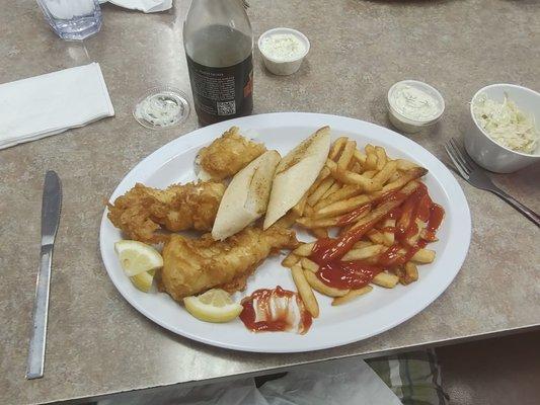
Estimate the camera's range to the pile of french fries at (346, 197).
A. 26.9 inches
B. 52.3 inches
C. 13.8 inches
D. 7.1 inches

A. 26.9 inches

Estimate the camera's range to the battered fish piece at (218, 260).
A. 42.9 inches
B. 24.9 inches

B. 24.9 inches

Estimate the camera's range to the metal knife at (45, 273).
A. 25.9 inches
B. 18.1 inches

A. 25.9 inches

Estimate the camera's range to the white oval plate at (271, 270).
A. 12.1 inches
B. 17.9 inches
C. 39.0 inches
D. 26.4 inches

D. 26.4 inches

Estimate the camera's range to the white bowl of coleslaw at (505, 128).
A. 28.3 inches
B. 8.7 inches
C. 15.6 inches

A. 28.3 inches

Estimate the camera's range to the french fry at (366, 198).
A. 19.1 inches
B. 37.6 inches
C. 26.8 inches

C. 26.8 inches

